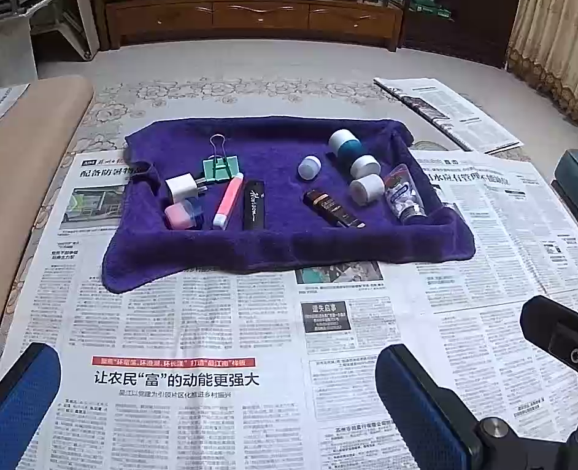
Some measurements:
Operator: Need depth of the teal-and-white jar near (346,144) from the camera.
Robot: Approximately 46.0 cm
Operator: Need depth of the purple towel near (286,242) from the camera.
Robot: Approximately 34.5 cm
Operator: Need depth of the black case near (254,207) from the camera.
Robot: Approximately 39.4 cm
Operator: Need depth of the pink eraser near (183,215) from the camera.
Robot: Approximately 36.5 cm
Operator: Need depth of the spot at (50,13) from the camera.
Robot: Approximately 152.0 cm
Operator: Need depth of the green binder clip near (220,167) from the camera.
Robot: Approximately 42.9 cm
